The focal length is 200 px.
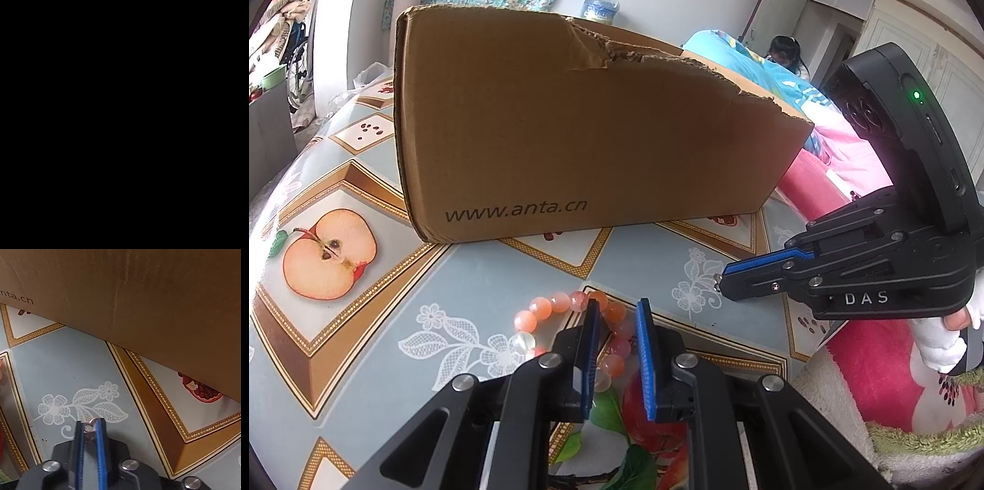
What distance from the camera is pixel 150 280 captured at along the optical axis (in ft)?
0.254

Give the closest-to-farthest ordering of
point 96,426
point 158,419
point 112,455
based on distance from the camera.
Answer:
point 112,455 < point 96,426 < point 158,419

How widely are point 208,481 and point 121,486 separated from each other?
0.296 ft

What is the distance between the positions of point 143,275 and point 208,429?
11.6 cm

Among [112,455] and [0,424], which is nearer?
[112,455]

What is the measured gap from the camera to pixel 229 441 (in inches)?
5.27

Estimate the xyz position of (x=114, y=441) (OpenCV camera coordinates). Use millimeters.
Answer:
(-2, 37, 100)

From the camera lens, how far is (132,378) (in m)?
0.143

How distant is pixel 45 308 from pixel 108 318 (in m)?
0.053

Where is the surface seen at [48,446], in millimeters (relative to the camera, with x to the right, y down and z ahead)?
(-46, 51, 121)

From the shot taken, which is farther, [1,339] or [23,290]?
[1,339]

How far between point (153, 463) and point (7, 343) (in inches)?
5.62

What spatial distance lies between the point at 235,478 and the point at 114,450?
0.110 m

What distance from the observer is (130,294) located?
9.1 cm

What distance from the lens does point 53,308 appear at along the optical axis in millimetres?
133

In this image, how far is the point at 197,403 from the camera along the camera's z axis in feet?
0.463

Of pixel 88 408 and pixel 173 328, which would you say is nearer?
pixel 173 328

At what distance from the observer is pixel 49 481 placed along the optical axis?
0.220 ft

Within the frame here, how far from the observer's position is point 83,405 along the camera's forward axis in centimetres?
13.3

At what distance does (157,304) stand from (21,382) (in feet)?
0.352

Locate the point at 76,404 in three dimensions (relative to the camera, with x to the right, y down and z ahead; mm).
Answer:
(-29, 24, 133)

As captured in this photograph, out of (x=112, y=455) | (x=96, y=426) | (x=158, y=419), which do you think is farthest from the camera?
(x=158, y=419)

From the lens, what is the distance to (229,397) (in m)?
0.143
